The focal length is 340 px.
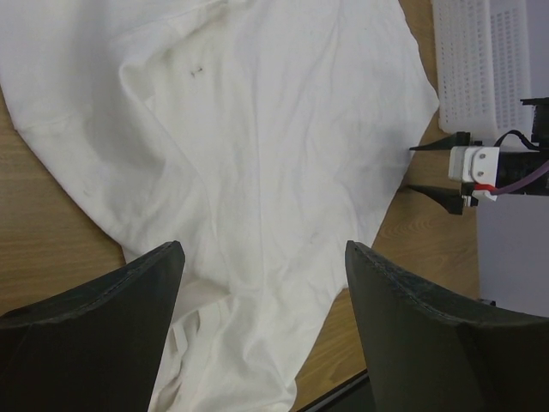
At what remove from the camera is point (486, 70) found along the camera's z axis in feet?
1.79

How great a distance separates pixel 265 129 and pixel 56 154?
0.19m

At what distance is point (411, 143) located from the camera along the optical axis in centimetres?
56.7

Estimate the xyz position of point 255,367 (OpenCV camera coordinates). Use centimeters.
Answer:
(-2.1, 15.2, 32.3)

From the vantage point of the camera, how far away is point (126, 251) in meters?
0.25

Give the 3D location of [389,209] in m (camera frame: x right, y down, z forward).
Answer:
(0.172, -0.002, 0.513)

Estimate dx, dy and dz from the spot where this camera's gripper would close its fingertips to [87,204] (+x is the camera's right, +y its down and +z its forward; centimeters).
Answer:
(-12.9, -2.1, 8.7)

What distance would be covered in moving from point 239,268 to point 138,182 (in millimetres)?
128

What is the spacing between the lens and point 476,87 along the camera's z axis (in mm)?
567

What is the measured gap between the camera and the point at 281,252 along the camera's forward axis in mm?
360

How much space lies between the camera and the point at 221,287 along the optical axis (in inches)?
10.84

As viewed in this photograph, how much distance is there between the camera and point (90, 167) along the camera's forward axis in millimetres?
238

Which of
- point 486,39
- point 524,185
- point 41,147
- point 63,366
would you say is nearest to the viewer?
point 63,366

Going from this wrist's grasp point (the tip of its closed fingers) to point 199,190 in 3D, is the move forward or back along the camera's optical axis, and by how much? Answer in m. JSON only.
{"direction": "forward", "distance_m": 0.115}

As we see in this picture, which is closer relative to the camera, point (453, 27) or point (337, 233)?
point (337, 233)

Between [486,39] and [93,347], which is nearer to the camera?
[93,347]

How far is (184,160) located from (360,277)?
0.598 feet

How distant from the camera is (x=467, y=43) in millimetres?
573

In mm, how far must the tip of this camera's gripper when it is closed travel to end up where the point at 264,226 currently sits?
197

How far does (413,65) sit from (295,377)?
0.53 meters

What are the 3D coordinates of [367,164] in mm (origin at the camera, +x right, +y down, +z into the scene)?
(129, -66, 476)

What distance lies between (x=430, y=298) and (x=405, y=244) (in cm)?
49.3

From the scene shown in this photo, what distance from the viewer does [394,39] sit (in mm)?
538

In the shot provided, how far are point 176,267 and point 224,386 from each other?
0.21m

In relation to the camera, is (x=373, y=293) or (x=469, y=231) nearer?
(x=373, y=293)

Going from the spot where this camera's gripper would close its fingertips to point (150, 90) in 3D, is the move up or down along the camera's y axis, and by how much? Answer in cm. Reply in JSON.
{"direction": "up", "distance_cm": 11.0}

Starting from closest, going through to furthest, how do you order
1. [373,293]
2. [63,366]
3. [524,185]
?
[63,366], [373,293], [524,185]
